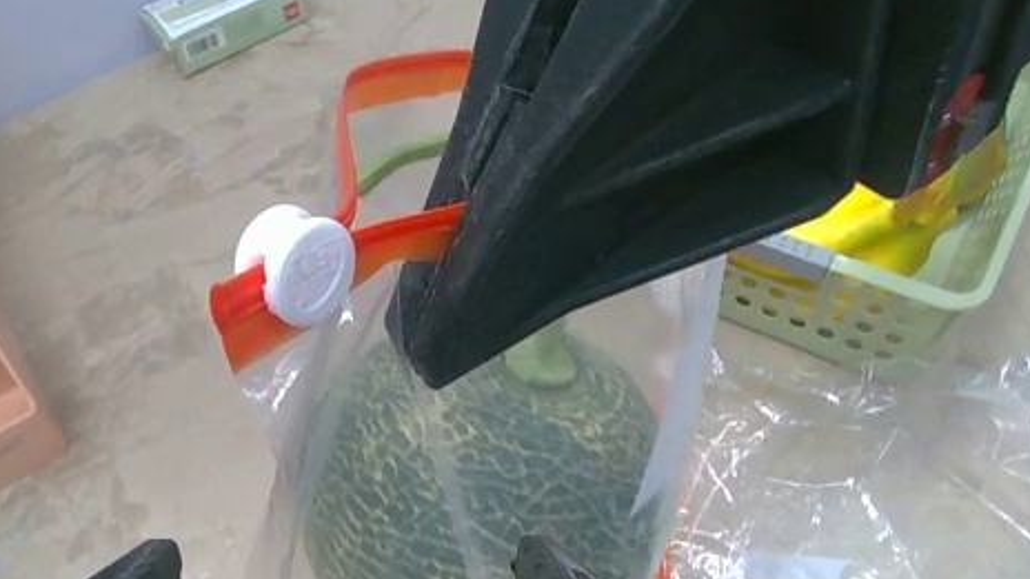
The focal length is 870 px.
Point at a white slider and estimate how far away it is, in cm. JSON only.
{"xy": [305, 251], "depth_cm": 11.3}
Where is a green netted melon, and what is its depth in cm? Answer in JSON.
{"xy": [547, 429], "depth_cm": 18.2}
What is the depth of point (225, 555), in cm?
44.0
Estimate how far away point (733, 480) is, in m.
0.430
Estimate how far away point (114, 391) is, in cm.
50.3
